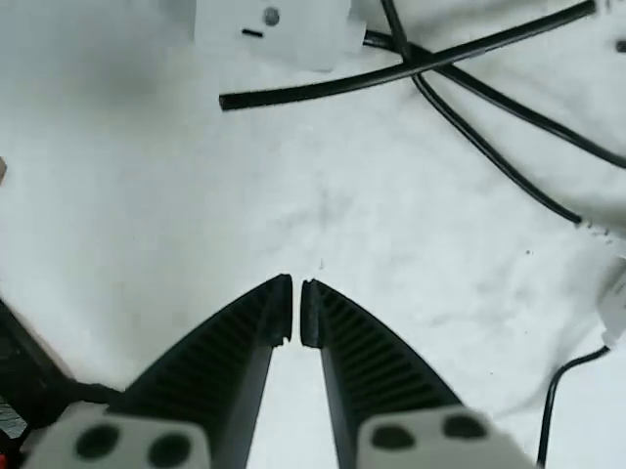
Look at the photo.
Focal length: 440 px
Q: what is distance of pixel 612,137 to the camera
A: Looks like 0.180 m.
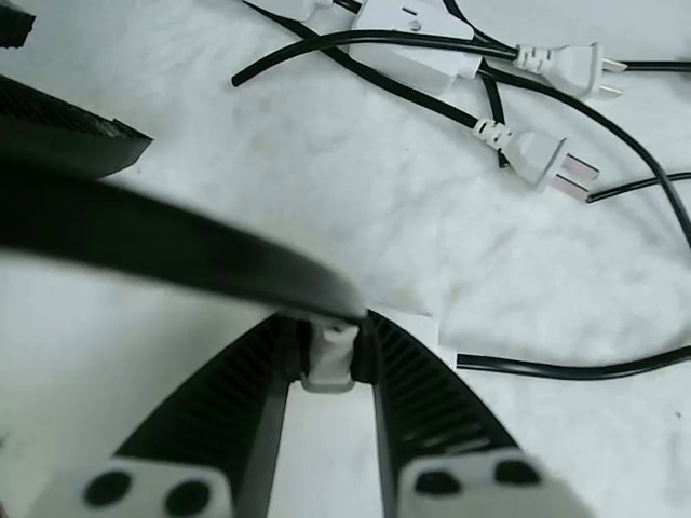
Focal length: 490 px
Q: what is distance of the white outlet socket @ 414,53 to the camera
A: Looks like 0.221 m.
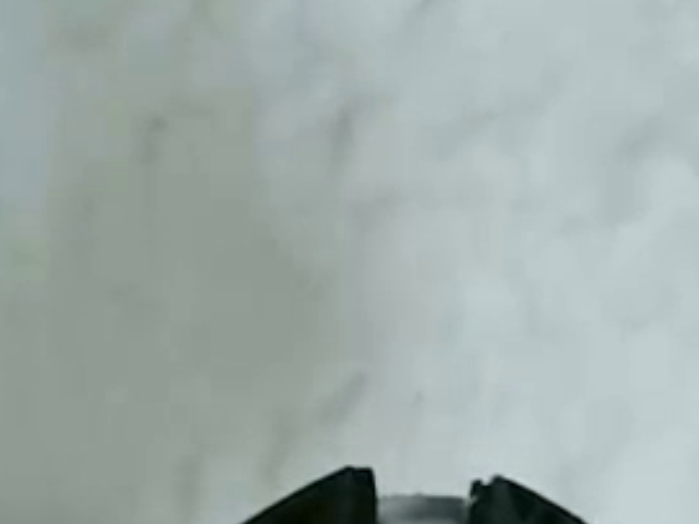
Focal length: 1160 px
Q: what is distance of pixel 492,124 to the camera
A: Looks like 0.216 m.
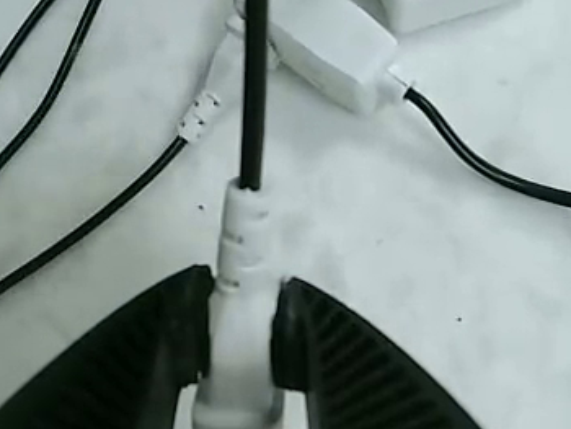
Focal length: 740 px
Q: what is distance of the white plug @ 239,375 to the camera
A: Looks like 0.133 m.
